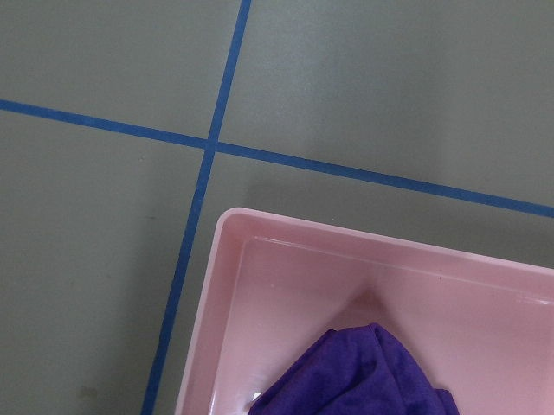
- Report the point-to-point distance between the point at (357, 113) and the point at (228, 157). [millimeters] Digits only.
= 131
- which one closer to camera, the point at (10, 125) or the point at (515, 277)?
= point at (515, 277)
- Tell me if the point at (357, 113) is beyond 500 mm from the camera.
= no
- How far off is the point at (136, 95) from whoever took this picture? [millimeters] Digits only.
= 393
- Find the distance between the point at (228, 157) and the camera. [millimeters] Digits only.
= 382
- i need the depth for the point at (3, 31)
[millimeters] Digits only.
= 405
- Could you estimate how far the point at (232, 215) is from the camera? [millimeters] Digits only.
= 270
- how far away is the point at (515, 277) from the point at (10, 125)
[millimeters] Digits only.
= 467
